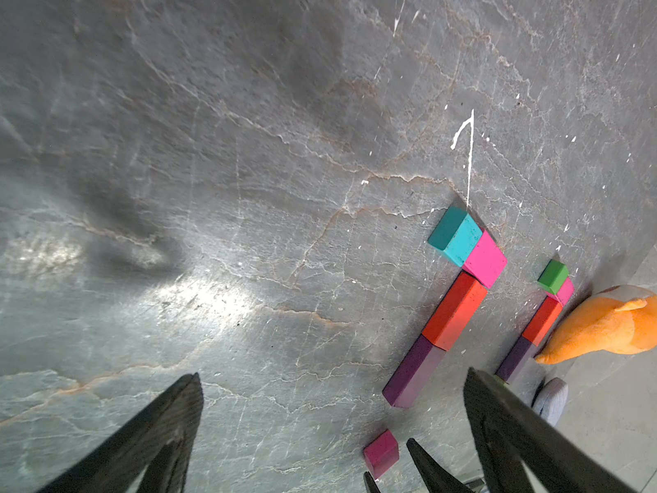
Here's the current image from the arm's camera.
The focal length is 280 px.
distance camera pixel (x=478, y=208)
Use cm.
20.7 cm
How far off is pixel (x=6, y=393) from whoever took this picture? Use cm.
10.5 cm
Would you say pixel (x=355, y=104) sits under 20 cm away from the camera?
Yes
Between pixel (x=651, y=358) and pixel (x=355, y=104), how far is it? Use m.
0.871 m
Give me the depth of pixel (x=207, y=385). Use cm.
14.7 cm
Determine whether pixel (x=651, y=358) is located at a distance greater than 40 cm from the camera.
Yes
